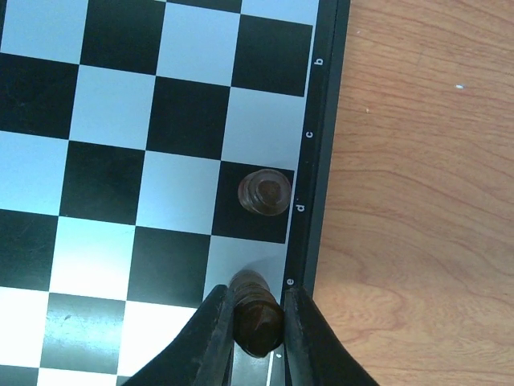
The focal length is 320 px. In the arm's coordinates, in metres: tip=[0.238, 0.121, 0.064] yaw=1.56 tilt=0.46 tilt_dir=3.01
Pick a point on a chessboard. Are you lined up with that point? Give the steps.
Chessboard: pixel (141, 106)
Spot straight below the gripper: (260, 304)
Offset right in the image ≈ -0.049 m
Offset up in the image ≈ 0.069 m
Image right, in the arm's axes = (cos(yaw), sin(yaw)) = (cos(1.56), sin(1.56)) = (0.011, 1.000)
Image up, in the arm's axes = (-sin(yaw), cos(yaw)) = (-1.000, 0.011)
Move = offset right · image right + offset up · image up = -0.049 · (0.011, 1.000) + 0.069 · (-1.000, 0.011) = (-0.070, -0.048) m
Target = tip + move = (0.238, 0.121) + (-0.070, -0.048) = (0.168, 0.073) m
Length of the move = √((-0.070)² + (-0.048)²) = 0.085 m
Lined up (within 0.02 m)? 0.085 ≥ 0.02, so no
